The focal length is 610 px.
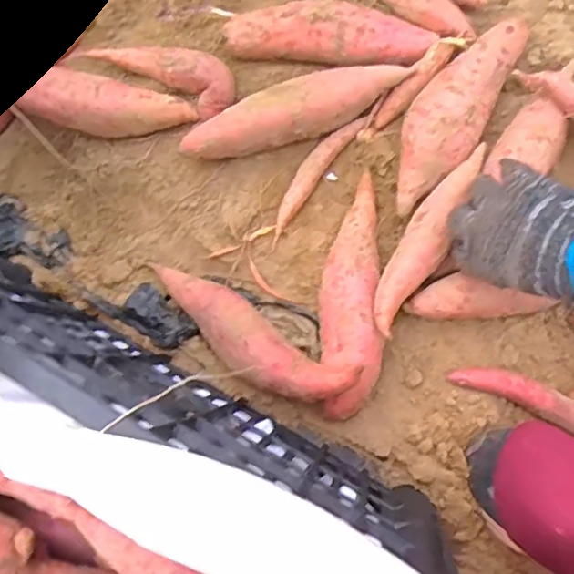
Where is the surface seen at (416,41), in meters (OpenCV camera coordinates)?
(0.131, -0.247, 0.610)

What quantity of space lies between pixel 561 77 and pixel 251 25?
307 millimetres

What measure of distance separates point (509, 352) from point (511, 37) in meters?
0.305

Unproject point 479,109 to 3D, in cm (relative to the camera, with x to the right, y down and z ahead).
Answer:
(18.4, -16.9, 57.8)

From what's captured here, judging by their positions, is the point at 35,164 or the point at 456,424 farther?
the point at 35,164

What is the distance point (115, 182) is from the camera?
660 mm

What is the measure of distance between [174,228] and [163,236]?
0.016 metres

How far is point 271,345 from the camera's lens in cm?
53.9

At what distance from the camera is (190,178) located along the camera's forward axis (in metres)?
0.640

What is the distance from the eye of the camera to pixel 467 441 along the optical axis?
54.8cm

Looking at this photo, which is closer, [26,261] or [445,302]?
[445,302]

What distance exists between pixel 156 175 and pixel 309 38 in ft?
0.698

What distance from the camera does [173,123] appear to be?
2.073 ft

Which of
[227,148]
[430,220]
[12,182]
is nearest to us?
[430,220]

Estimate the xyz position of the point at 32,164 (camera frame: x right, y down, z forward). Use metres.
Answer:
(-0.291, -0.140, 0.692)

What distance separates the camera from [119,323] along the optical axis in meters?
0.606

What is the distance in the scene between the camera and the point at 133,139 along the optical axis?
0.643 metres

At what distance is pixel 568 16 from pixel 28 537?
684 millimetres

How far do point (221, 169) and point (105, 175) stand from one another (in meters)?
0.131

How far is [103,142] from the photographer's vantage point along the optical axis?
0.654 m

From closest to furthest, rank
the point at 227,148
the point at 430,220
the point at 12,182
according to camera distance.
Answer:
the point at 430,220, the point at 227,148, the point at 12,182

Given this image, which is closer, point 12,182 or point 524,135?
point 524,135

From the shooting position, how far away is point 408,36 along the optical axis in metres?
0.609
